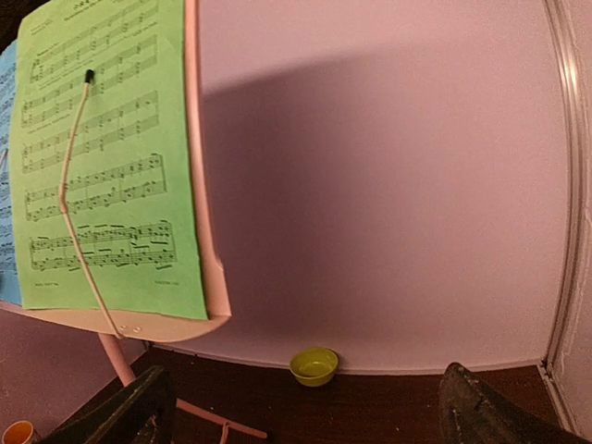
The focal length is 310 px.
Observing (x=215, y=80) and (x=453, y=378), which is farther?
(x=215, y=80)

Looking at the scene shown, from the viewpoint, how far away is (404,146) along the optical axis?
56.5 cm

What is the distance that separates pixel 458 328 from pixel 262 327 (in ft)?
1.567

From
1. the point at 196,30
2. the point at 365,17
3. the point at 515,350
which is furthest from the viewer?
the point at 515,350

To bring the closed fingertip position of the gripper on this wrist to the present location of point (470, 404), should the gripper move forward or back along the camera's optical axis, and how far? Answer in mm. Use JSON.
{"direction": "back", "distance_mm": 24}

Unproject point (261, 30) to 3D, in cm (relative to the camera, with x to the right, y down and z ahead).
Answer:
(-8.5, -40.9, 58.9)

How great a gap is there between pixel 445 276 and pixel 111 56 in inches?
25.49

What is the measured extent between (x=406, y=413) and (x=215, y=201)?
24.99 inches

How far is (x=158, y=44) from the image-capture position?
0.177m

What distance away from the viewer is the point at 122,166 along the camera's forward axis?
0.191 m

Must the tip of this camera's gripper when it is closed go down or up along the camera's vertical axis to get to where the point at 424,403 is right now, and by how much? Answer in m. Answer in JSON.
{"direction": "down", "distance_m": 0.326}

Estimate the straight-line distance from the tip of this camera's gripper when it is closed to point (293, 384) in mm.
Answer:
681

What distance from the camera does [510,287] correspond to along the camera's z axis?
55.1cm

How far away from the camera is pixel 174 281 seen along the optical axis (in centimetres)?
18.6

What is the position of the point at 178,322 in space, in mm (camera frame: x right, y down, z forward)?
(-77, 65, 182)

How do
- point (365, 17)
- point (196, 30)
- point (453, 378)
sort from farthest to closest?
1. point (365, 17)
2. point (196, 30)
3. point (453, 378)

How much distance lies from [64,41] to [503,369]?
3.048ft

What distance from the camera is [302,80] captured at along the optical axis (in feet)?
1.946

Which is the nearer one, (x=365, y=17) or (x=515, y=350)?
(x=365, y=17)

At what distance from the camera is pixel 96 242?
0.202 meters

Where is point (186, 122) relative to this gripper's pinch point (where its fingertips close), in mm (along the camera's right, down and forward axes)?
(-71, -113, 83)

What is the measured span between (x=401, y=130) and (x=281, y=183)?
0.884 ft

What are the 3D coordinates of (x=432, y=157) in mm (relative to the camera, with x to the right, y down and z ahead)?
(250, -118, 553)

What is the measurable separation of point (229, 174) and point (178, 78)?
53.0cm

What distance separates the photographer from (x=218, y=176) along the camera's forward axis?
706 mm

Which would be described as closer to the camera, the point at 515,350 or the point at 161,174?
the point at 161,174

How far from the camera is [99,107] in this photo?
193 mm
